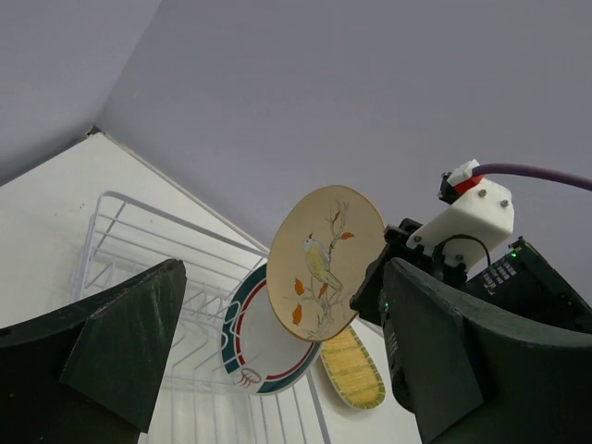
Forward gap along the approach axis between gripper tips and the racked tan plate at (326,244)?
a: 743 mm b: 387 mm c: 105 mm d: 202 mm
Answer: d
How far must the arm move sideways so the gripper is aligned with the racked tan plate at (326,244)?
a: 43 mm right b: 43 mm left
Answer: a
